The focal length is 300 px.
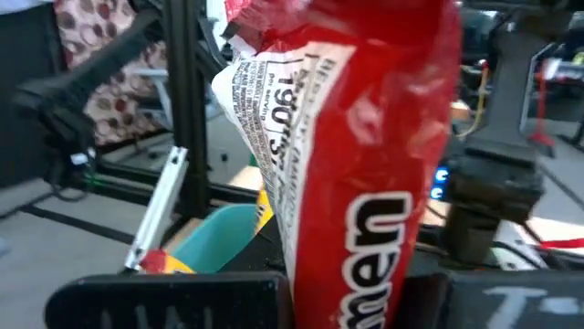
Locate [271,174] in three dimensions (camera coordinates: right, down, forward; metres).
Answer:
(-0.005, 0.002, 0.071)

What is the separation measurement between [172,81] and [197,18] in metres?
0.08

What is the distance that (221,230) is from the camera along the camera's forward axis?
11.98 inches

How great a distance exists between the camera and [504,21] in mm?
344

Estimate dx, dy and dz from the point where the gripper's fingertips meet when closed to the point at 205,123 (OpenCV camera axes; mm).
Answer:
(-125, -73, 277)

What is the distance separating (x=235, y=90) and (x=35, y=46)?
6.141 ft

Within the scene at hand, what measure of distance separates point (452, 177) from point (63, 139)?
1.855ft

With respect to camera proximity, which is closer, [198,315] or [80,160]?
[198,315]

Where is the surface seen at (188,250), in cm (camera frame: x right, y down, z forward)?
(-9.2, 7.4, 25.9)

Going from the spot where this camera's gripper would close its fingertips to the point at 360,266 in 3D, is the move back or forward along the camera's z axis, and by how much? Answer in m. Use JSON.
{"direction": "back", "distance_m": 0.053}

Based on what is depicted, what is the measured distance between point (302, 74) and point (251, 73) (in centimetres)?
2.5

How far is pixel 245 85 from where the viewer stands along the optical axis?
0.08m

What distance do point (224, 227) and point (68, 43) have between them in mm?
1753

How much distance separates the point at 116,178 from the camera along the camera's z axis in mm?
516

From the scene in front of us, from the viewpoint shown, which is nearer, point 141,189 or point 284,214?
point 284,214

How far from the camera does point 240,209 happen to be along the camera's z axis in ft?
1.03

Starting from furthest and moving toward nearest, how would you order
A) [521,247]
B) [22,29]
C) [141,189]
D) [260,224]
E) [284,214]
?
1. [22,29]
2. [141,189]
3. [521,247]
4. [260,224]
5. [284,214]

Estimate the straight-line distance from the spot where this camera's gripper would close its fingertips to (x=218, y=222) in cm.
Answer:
21.3

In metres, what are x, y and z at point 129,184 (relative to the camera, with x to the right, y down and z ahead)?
(-0.277, 0.030, 0.496)

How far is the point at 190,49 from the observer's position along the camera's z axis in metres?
0.34

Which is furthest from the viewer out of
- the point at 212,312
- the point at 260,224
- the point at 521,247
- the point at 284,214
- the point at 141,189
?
the point at 141,189

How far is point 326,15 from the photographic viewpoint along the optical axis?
0.170ft

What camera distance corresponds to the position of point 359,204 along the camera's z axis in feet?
0.17

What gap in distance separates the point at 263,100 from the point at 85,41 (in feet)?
6.42

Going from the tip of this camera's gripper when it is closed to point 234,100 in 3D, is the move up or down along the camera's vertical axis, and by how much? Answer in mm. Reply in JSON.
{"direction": "up", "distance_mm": 37}

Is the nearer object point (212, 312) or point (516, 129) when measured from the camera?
point (212, 312)

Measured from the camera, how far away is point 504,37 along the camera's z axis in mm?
346
